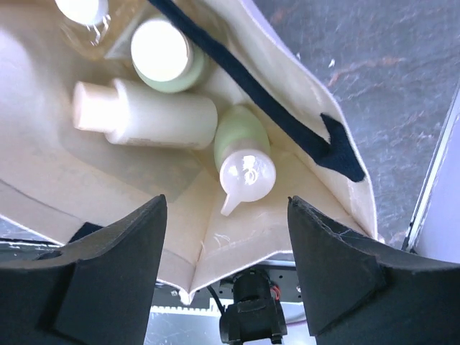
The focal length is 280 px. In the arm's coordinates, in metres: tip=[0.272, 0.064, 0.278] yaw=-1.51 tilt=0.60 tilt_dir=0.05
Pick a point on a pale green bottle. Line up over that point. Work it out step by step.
Pale green bottle: at (245, 165)
Where the gripper would land: (226, 163)
Error right in the picture ≈ 0.016 m
Error up in the picture ≈ -0.001 m
Picture right, in the arm's axes = (cos(yaw), sin(yaw)) = (cos(-1.51), sin(-1.51)) = (0.061, -0.998)
Picture up, in the arm's axes = (-sin(yaw), cos(yaw)) = (0.998, 0.061)
Move = error right × picture right + error up × picture up = 0.016 × (0.061, -0.998) + (-0.001) × (0.998, 0.061) = (0.000, -0.016) m
Target = tip + move = (0.272, 0.064) + (0.000, -0.016) = (0.272, 0.048) m
Length of the move = √(0.000² + (-0.016)²) = 0.016 m
Already lined up (within 0.02 m)? 0.016 < 0.02, so yes
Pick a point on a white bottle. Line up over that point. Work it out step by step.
White bottle: at (138, 115)
Where the gripper would land: (226, 163)
Error right in the picture ≈ -0.088 m
Error up in the picture ≈ 0.033 m
Picture right, in the arm's axes = (cos(yaw), sin(yaw)) = (cos(-1.51), sin(-1.51)) = (0.061, -0.998)
Picture up, in the arm's axes = (-sin(yaw), cos(yaw)) = (0.998, 0.061)
Move = error right × picture right + error up × picture up = -0.088 × (0.061, -0.998) + 0.033 × (0.998, 0.061) = (0.028, 0.090) m
Target = tip + move = (0.272, 0.064) + (0.028, 0.090) = (0.300, 0.154) m
Length of the move = √(0.028² + 0.090²) = 0.094 m
Already lined up (within 0.02 m)? 0.094 ≥ 0.02, so no
